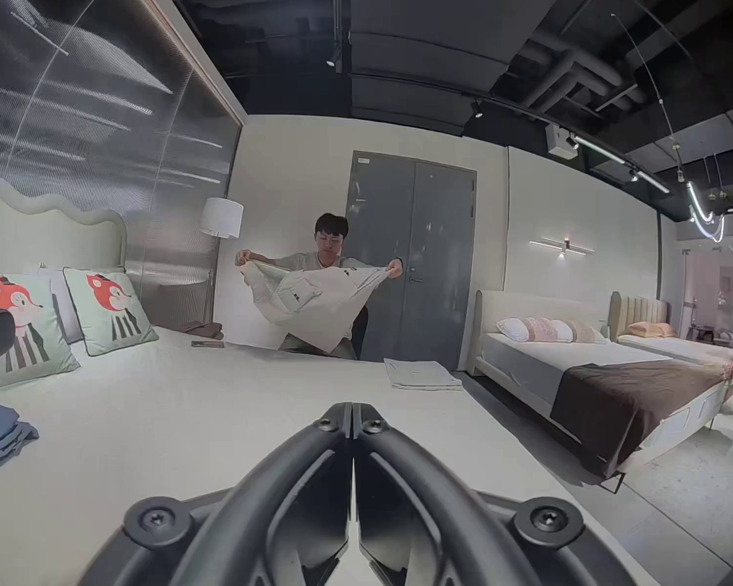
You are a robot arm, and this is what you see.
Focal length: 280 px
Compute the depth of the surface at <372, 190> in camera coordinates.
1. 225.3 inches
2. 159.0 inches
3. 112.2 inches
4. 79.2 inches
3
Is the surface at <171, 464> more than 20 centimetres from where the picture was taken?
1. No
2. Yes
2
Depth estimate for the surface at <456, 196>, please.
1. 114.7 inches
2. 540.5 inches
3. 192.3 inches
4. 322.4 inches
1
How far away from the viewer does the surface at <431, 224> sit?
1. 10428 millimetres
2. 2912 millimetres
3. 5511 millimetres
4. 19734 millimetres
2
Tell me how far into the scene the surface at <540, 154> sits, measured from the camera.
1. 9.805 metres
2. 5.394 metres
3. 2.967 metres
3
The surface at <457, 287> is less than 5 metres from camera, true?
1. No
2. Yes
2
